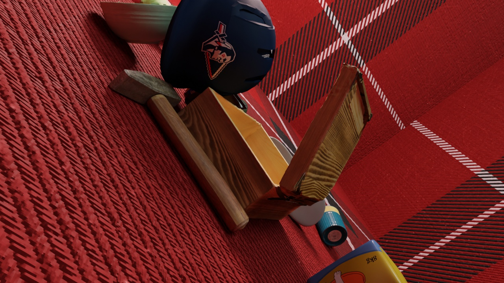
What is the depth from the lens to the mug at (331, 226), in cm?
112.8
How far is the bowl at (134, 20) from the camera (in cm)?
72.1
